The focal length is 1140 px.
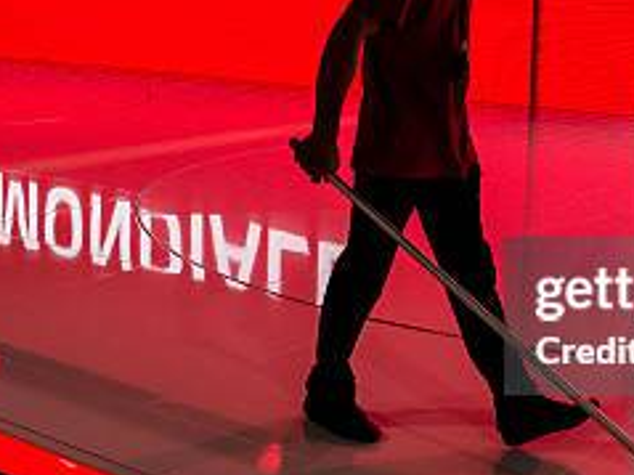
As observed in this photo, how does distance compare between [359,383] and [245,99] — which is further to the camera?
[245,99]

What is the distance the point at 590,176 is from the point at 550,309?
222 centimetres

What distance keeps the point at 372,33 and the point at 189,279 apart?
1.75 m

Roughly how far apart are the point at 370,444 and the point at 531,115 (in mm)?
5748

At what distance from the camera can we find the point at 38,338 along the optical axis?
10.6ft

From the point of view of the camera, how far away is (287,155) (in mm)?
6194

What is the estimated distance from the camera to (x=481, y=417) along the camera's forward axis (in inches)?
106

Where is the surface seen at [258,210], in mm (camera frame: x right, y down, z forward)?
(-248, -117, 4904)

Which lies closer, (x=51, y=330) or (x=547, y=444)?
(x=547, y=444)

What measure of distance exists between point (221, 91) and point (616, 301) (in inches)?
226

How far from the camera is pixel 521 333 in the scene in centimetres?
339

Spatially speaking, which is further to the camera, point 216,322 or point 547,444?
point 216,322

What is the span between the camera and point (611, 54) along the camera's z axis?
7.80 metres

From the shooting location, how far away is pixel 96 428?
102 inches

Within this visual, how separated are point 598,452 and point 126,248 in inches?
88.6

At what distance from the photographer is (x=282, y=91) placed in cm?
914

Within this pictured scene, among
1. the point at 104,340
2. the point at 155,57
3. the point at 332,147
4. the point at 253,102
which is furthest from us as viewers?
the point at 155,57

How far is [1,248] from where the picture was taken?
4.24 m

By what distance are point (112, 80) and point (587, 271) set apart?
21.1 ft

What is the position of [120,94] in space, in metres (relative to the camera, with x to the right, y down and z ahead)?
(-1.53, -1.12, 8.89)

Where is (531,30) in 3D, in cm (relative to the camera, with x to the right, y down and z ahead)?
(154, -148, 803)

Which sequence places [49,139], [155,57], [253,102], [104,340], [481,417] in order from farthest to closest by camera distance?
[155,57]
[253,102]
[49,139]
[104,340]
[481,417]

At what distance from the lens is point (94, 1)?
34.8 feet
